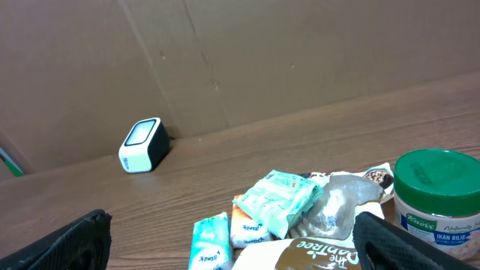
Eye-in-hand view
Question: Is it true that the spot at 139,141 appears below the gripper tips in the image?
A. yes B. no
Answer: B

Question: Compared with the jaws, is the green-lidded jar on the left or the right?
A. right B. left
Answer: A

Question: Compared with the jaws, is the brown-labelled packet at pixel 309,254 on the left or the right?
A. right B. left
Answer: A

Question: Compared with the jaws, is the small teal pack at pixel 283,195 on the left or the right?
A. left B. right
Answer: B

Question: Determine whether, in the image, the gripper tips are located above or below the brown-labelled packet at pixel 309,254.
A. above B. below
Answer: A

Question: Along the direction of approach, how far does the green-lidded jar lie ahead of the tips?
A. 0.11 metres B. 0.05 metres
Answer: A

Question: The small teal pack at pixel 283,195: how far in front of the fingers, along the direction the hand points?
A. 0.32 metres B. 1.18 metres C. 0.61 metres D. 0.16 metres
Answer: D

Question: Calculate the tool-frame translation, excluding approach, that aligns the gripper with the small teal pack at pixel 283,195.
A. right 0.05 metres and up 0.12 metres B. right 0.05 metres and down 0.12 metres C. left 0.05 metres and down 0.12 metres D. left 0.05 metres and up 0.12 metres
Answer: B

